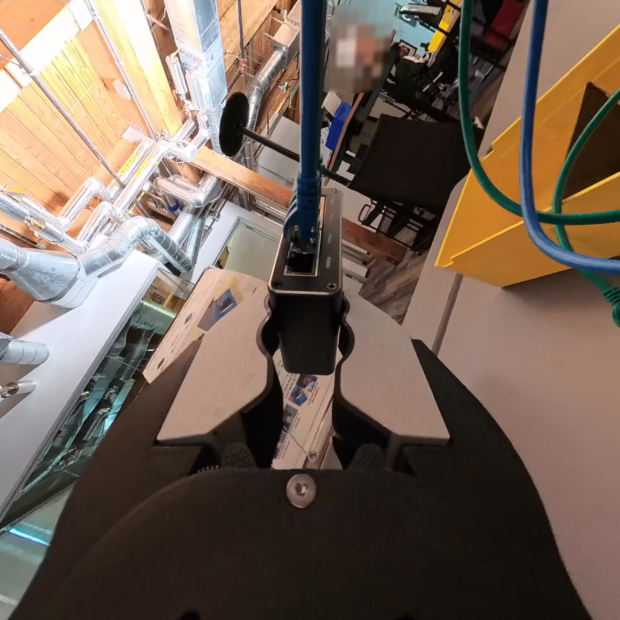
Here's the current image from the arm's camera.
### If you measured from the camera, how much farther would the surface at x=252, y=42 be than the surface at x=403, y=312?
About 1392 millimeters.

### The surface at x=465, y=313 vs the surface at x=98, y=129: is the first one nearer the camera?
Yes.

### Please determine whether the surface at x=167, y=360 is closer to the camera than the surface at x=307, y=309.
No.

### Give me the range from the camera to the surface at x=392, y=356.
About 86 millimeters.

